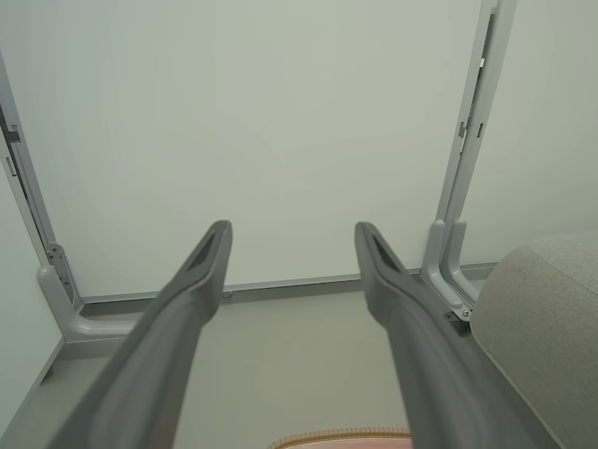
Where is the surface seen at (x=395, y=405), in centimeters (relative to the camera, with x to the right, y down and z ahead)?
(18.8, 35.5, 61.0)

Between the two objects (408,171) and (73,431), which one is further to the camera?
(408,171)

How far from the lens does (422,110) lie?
2.309 feet

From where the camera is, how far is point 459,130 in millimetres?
747

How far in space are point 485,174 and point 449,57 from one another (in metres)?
0.320

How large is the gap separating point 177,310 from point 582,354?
22.41 inches

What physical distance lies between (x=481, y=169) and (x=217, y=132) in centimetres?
66.8

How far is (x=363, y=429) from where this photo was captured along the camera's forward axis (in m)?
0.432

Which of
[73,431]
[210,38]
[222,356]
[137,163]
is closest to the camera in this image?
[73,431]

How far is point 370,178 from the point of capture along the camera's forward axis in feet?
2.466

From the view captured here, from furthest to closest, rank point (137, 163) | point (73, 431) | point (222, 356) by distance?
point (222, 356) > point (137, 163) > point (73, 431)

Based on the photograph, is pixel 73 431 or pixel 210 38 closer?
pixel 73 431

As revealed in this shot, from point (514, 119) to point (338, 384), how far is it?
75.2 centimetres

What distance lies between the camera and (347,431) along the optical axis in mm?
429

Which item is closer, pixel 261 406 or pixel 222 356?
pixel 261 406

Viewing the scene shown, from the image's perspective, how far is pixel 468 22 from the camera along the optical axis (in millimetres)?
639

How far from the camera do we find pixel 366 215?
792 mm

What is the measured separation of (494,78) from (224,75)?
2.006 ft

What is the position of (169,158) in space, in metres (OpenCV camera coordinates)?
(-0.275, -0.139, 0.631)

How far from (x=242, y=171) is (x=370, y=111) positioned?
0.315 metres

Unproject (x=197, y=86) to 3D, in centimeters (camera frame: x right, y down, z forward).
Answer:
(-20.0, -27.0, 58.3)

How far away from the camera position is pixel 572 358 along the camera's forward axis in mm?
435

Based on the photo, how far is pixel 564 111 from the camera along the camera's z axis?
2.535 ft
